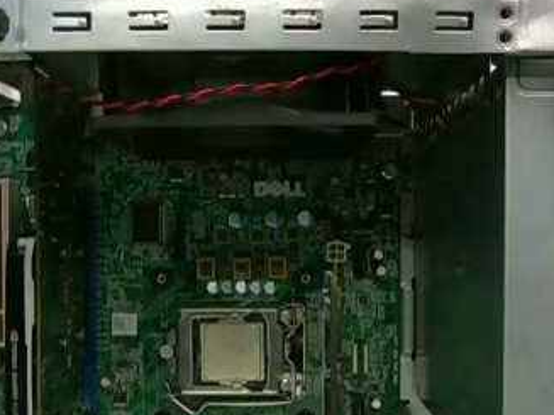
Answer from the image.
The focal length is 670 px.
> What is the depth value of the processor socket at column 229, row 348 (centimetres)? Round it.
34
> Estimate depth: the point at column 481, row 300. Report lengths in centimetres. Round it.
23
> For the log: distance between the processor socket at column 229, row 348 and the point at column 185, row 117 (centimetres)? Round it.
17
